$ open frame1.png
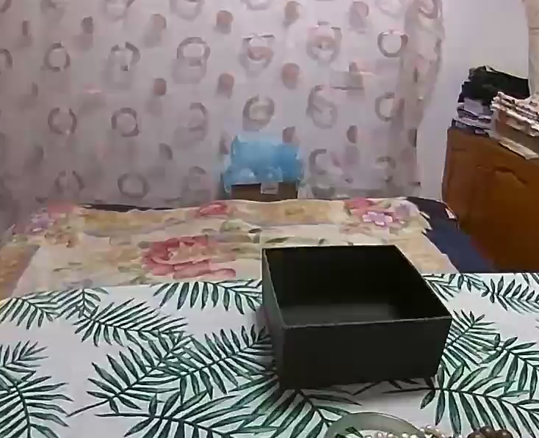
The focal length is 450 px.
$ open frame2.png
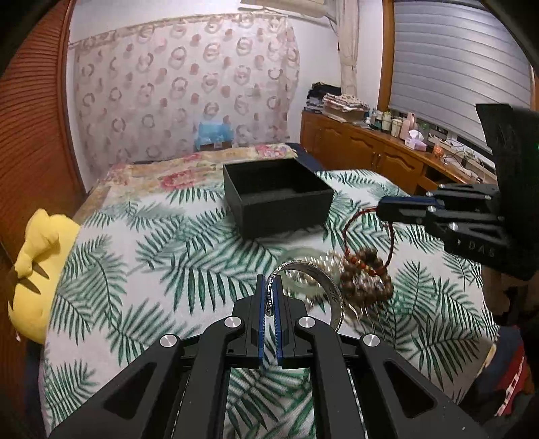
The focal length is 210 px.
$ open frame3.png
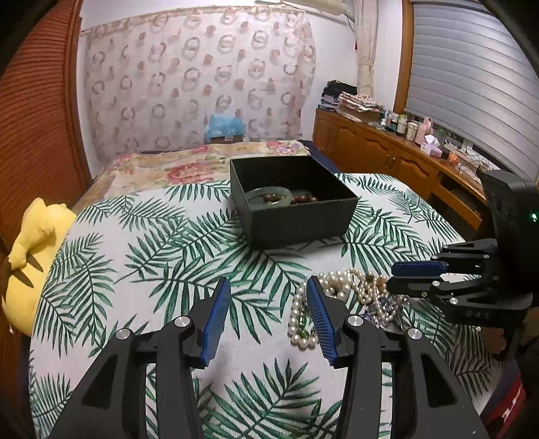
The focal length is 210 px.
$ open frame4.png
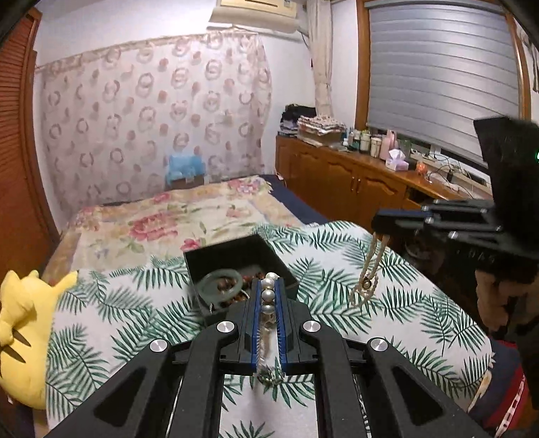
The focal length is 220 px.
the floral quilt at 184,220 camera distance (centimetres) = 108
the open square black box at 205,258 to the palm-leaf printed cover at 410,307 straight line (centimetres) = 35
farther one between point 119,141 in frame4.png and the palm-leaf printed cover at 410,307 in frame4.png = point 119,141 in frame4.png
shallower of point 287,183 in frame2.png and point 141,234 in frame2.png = point 141,234 in frame2.png
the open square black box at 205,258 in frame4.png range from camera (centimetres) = 33
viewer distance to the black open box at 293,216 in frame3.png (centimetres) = 21
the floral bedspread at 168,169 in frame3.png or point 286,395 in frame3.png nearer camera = point 286,395 in frame3.png
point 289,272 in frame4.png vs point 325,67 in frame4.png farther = point 325,67 in frame4.png
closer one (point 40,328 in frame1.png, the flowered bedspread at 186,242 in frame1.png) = point 40,328 in frame1.png
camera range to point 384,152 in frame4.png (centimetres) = 142
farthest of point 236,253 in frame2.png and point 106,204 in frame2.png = point 106,204 in frame2.png
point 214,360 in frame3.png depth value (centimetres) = 13
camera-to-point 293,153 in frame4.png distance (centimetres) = 206
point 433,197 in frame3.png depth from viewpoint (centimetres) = 99
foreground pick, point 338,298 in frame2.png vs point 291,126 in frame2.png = point 338,298 in frame2.png
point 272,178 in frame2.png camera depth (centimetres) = 36
